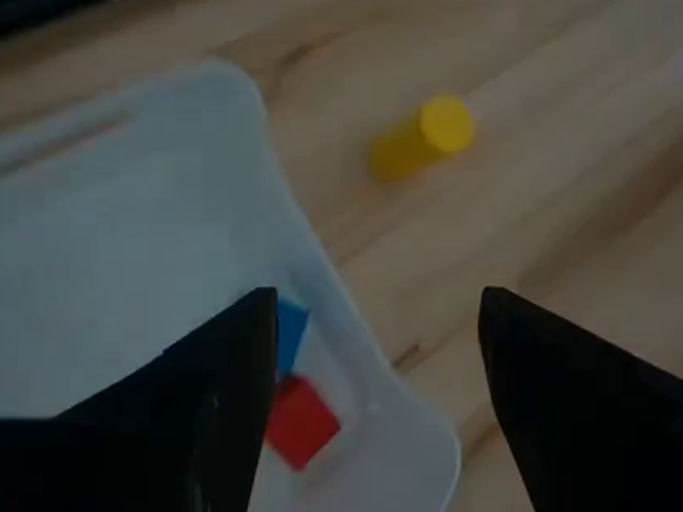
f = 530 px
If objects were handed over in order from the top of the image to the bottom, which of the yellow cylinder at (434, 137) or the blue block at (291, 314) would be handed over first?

The yellow cylinder.

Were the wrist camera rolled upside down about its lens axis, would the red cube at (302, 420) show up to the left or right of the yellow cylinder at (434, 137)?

Right.

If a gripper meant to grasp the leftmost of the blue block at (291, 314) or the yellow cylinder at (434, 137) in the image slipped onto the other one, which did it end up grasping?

The yellow cylinder.

